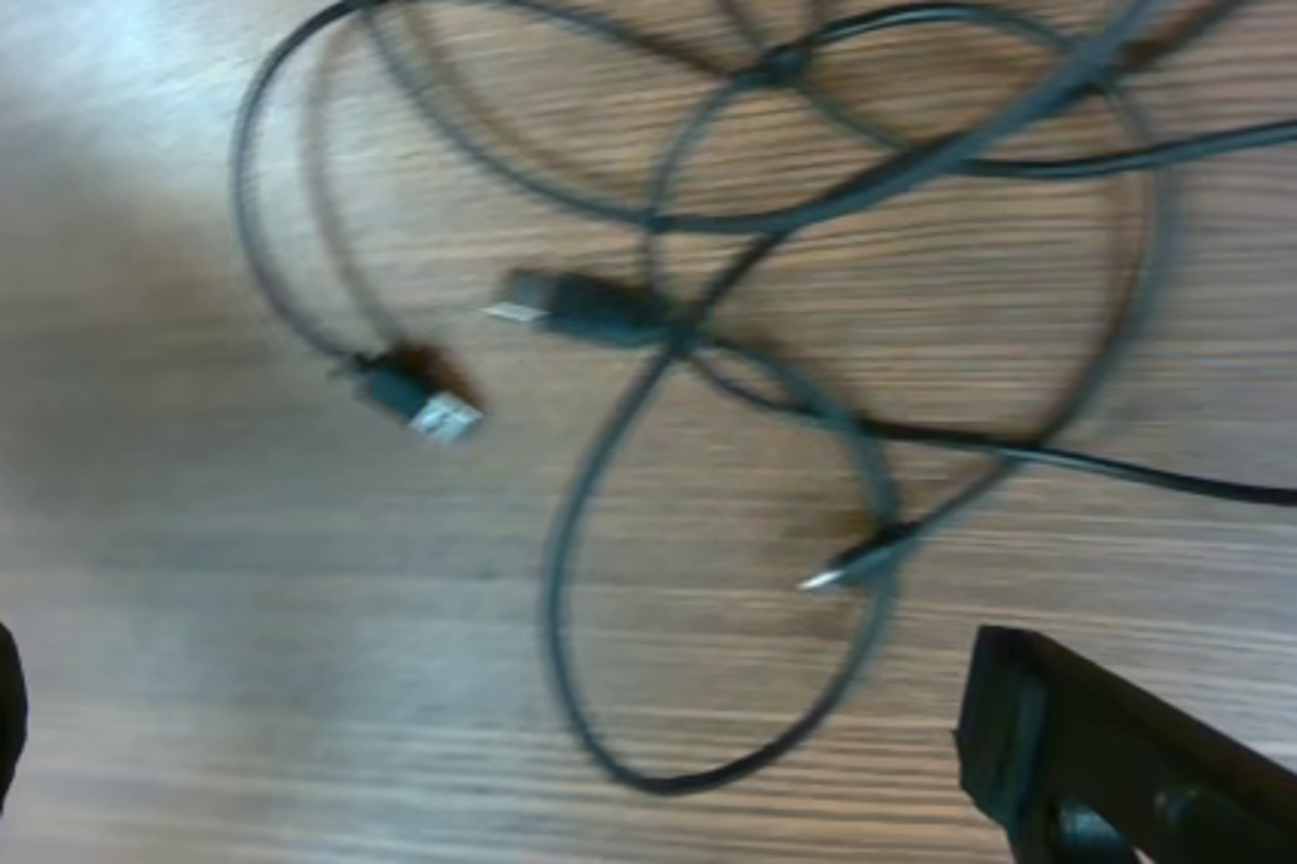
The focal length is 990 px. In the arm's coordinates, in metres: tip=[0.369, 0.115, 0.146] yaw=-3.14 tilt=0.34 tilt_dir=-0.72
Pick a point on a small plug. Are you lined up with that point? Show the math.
Small plug: pixel (590, 309)
Where the gripper would land: (679, 330)
Gap right in the picture ≈ -0.023 m
Gap up in the picture ≈ 0.004 m
Picture right, in the arm's axes = (cos(yaw), sin(yaw)) = (cos(-3.14), sin(-3.14)) = (-1.000, -0.002)
Picture up, in the arm's axes = (-sin(yaw), cos(yaw)) = (0.002, -1.000)
Move = gap right × picture right + gap up × picture up = -0.023 × (-1.000, -0.002) + 0.004 × (0.002, -1.000) = (0.023, -0.004) m
New position = tip + move = (0.369, 0.115) + (0.023, -0.004) = (0.392, 0.111) m
Distance to move = √(0.023² + (-0.004)²) = 0.023 m
Lined up (within 0.02 m)? 0.023 ≥ 0.02, so no
